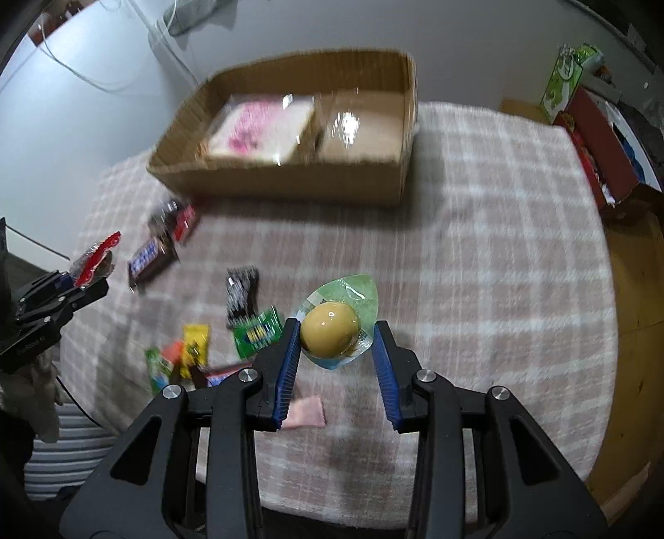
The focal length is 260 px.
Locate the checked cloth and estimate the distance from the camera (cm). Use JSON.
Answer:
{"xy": [477, 248], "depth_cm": 17.7}

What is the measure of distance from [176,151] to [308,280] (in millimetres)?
219

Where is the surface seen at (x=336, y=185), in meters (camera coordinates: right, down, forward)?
(0.002, -0.055, 0.180)

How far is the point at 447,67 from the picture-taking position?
0.483m

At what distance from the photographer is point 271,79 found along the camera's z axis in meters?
0.249

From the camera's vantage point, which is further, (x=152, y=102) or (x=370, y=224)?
(x=152, y=102)

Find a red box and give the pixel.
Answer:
(598, 153)

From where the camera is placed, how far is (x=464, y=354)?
6.04 inches

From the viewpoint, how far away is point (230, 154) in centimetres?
20.9

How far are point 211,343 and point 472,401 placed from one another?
0.648 ft

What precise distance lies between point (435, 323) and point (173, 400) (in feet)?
0.529

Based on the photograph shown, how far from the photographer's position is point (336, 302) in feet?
0.384

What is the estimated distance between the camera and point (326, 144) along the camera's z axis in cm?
23.0

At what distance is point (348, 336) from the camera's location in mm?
110

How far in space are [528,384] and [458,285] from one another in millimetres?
99

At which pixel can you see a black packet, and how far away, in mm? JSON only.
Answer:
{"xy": [240, 290], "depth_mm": 195}

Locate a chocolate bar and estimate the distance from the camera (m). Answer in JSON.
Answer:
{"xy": [150, 257], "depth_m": 0.217}

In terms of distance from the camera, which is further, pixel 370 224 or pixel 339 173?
pixel 370 224

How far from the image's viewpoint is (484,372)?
0.145m

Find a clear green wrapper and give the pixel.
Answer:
[329,329]

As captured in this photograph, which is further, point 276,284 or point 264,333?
point 276,284

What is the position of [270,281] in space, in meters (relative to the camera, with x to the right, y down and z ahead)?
(-0.050, 0.015, 0.202)

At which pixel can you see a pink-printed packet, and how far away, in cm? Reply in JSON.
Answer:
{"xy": [261, 128], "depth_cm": 20.7}
